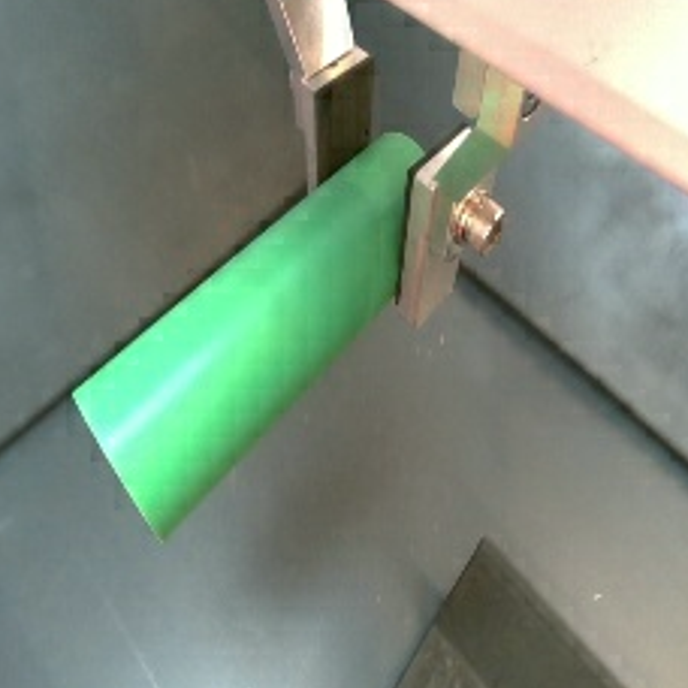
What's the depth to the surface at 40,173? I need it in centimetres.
I'd say 24.9 centimeters.
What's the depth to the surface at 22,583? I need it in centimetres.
I'd say 22.6 centimeters.
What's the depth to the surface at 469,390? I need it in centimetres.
I'd say 28.3 centimeters.
